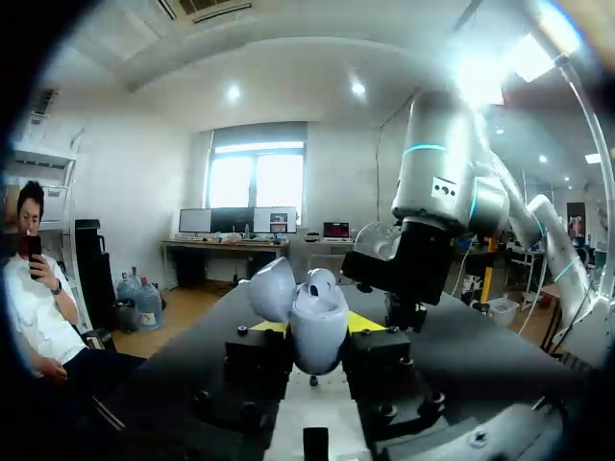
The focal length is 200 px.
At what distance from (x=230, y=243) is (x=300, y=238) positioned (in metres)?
0.997

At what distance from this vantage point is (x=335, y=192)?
2.830 meters

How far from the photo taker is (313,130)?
2788 millimetres

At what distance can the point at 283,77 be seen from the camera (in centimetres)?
171.3

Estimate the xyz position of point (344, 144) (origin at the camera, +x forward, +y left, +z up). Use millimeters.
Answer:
(2794, -417, 1354)

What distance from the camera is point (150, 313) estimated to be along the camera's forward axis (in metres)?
1.232

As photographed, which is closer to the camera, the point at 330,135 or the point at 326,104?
the point at 326,104

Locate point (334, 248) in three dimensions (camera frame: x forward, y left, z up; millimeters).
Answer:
(2527, -229, -165)

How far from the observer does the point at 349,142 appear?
2790mm

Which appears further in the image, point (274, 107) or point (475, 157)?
point (274, 107)

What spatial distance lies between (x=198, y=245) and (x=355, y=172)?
2305 millimetres

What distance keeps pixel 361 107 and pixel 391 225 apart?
174.8 cm

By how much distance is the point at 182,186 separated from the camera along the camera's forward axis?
8.286ft

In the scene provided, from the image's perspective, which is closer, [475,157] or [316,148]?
[475,157]

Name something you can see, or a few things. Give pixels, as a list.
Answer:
- seated earbud (319, 282)
- lid (271, 291)

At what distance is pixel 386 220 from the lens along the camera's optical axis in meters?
2.820

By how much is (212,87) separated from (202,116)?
712 mm

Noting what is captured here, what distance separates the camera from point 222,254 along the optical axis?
110.82 inches
